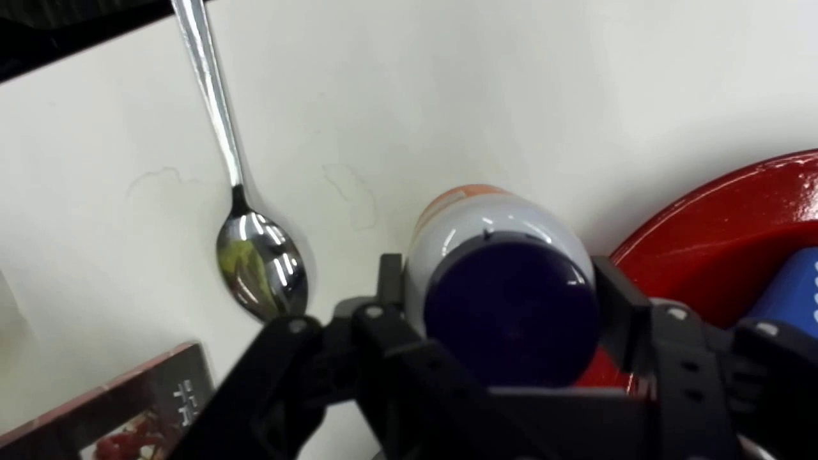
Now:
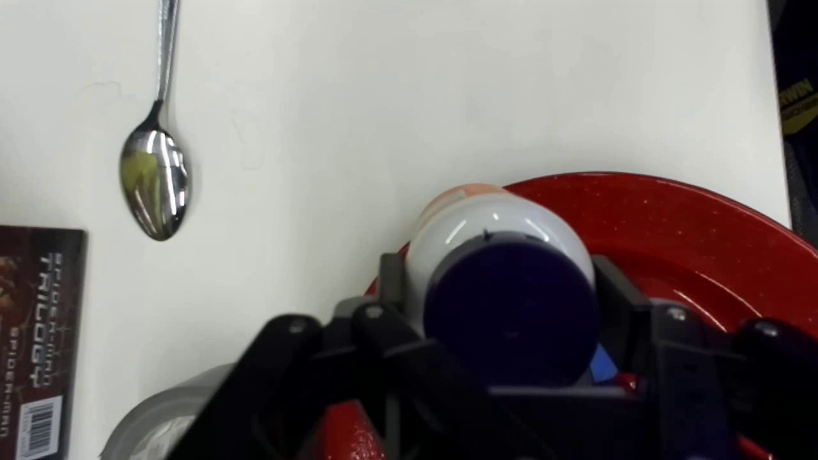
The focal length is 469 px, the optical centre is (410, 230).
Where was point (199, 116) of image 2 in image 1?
[285, 183]
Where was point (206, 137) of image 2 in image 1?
[301, 204]
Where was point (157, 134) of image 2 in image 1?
[248, 216]
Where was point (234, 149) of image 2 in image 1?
[338, 209]
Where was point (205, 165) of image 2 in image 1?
[311, 235]
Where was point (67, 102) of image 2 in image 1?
[119, 205]
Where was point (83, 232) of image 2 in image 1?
[198, 345]
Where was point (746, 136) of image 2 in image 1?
out of view
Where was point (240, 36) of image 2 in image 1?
[304, 76]
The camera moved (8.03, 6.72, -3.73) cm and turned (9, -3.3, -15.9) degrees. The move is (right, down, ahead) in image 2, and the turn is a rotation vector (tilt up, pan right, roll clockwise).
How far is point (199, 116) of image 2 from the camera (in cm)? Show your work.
Same point in image 1: (285, 183)
Lens distortion: small
Without the rotation = (285, 183) rotated by (-9, 3.3, 15.9) degrees = (321, 228)
Shift in x = 321 - 199 = 122 px
Pixels from centre = 321 - 410 = -89 px
Depth = (focal length · move right - pixels from centre · move ahead) / shift = (469 · 8.03 - (-89) · (-3.73)) / 122 = (3766.07 - 331.97) / 122 = 3434.1 / 122 = 28.1 cm
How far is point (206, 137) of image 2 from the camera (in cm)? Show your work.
Same point in image 1: (301, 204)
Lens distortion: small
Without the rotation = (301, 204) rotated by (-9, 3.3, 15.9) degrees = (330, 252)
Shift in x = 330 - 206 = 124 px
Pixels from centre = 330 - 410 = -80 px
Depth = (focal length · move right - pixels from centre · move ahead) / shift = (469 · 8.03 - (-80) · (-3.73)) / 124 = (3766.07 - 298.4) / 124 = 3467.67 / 124 = 28.0 cm
